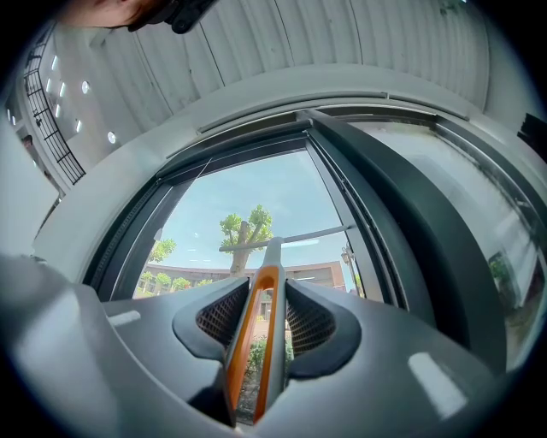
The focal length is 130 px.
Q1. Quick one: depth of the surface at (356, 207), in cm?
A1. 17.4 cm

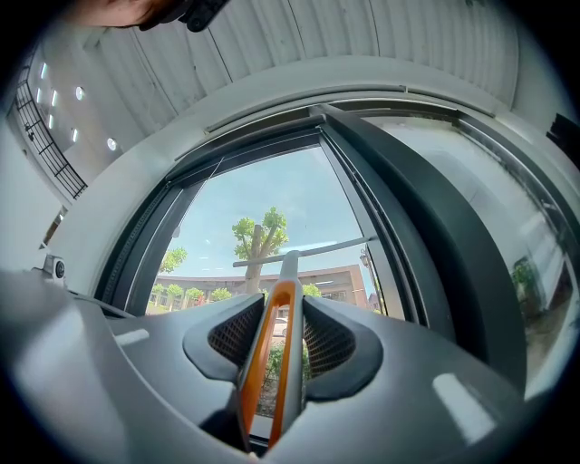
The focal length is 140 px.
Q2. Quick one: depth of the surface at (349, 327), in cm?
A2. 5.3 cm

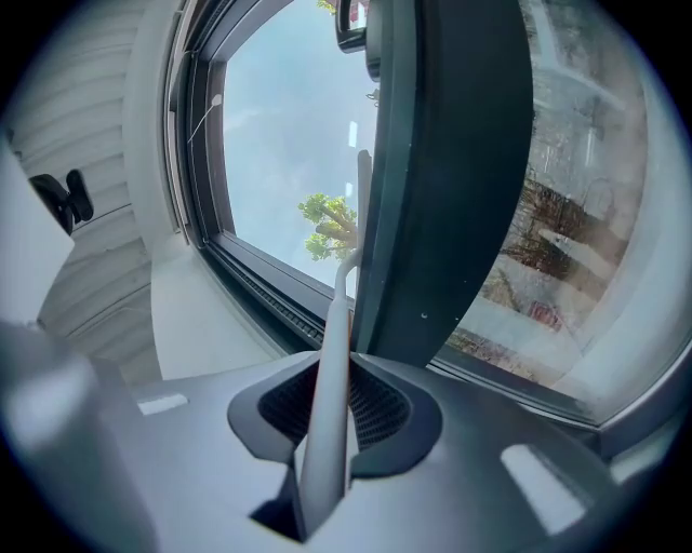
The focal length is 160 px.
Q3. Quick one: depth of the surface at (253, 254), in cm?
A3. 46.6 cm

